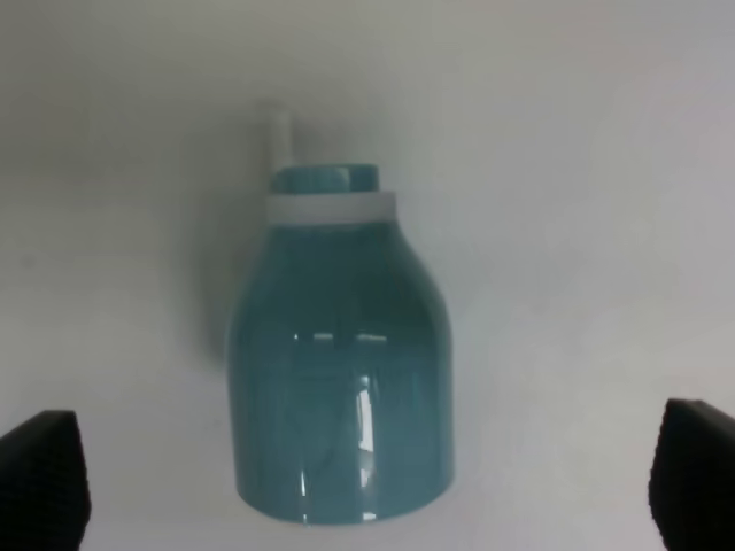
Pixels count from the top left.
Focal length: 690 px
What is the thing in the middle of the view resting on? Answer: It is resting on a plain, pale surface.
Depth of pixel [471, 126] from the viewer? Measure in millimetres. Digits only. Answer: 242
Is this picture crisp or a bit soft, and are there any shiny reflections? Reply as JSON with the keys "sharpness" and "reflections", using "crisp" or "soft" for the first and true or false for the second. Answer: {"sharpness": "soft", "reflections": true}
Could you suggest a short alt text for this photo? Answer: Teal bottle-shaped object on pale surface
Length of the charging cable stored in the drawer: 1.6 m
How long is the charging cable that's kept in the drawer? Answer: The charging cable in the drawer is 1.6 m long.
